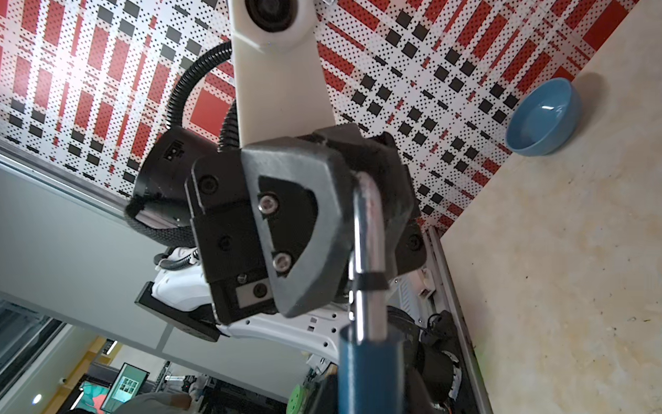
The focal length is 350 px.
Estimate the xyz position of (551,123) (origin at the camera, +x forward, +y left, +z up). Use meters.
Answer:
(0.505, -0.339, 0.121)

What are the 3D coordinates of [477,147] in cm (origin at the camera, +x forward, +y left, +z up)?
(64.7, -28.2, 10.7)

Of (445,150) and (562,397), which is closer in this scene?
(562,397)

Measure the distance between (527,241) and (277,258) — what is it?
1.448ft

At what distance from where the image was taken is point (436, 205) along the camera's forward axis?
0.71 m

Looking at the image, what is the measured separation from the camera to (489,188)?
59.9cm

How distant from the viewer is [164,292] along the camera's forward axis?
446 millimetres

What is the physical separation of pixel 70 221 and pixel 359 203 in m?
0.92

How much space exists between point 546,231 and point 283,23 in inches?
17.01

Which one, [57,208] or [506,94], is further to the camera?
[57,208]

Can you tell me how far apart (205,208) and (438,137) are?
1.875ft

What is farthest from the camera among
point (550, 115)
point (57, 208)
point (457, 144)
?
point (57, 208)

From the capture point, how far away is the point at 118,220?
2.626ft

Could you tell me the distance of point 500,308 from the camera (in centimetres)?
45.8

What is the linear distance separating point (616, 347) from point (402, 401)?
0.35m

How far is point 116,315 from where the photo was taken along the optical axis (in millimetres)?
956

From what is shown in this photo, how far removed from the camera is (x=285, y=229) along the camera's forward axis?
0.452ft

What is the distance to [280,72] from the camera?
16.6cm

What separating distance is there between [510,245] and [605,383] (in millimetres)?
213

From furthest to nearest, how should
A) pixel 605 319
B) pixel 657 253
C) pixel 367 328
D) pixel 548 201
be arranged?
1. pixel 548 201
2. pixel 605 319
3. pixel 657 253
4. pixel 367 328

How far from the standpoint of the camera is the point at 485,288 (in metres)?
0.50

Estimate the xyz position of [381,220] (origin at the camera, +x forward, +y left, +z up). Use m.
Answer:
(0.073, -0.011, -0.002)

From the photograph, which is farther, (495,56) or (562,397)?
(495,56)
